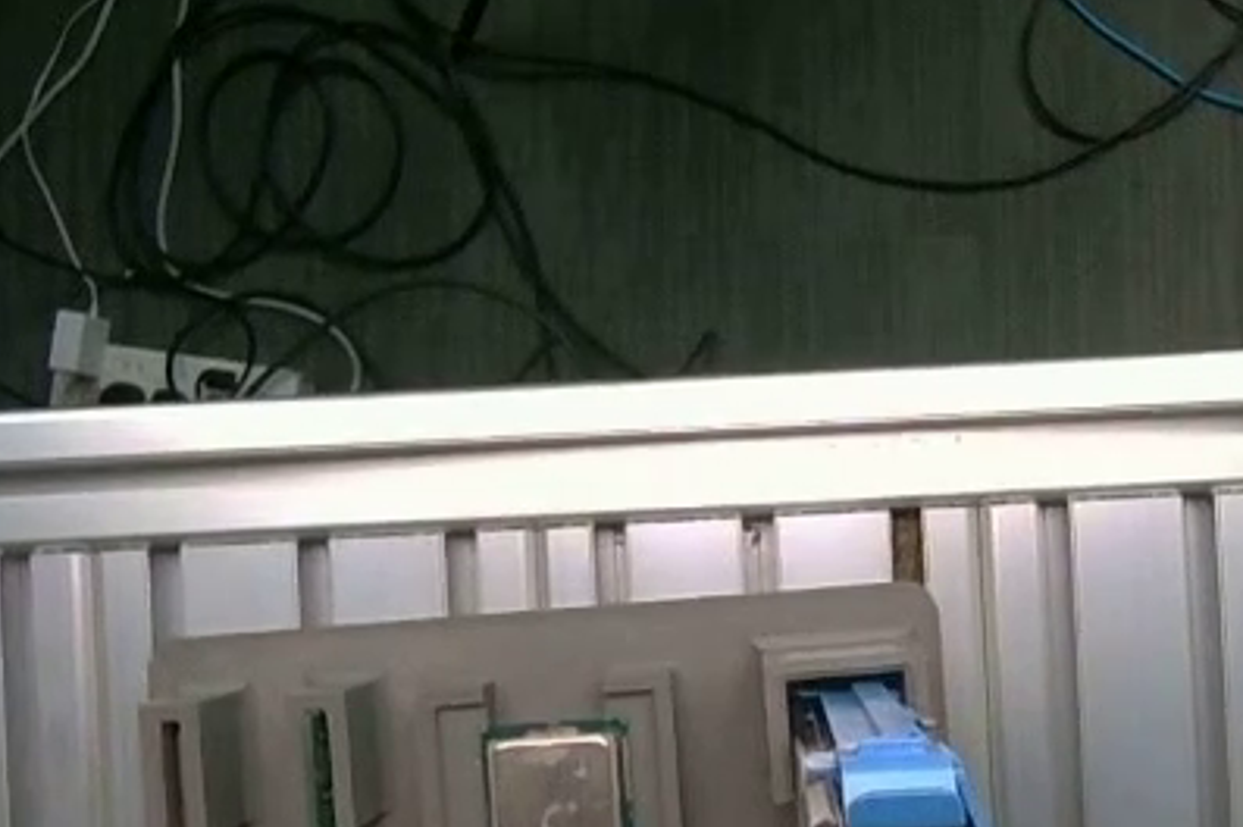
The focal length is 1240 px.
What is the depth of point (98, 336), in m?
1.131
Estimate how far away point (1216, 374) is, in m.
0.336
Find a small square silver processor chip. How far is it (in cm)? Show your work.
Pixel: (555, 775)
Edge pixels: (490, 798), (622, 793)
Apparent span = √((622 - 490)² + (798 - 793)²) = 132 px
True span ≈ 3.3 cm
Distance = focal length × true span / apparent span = 1240 × 3.3 / 132 = 31.0 cm
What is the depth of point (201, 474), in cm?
33.1
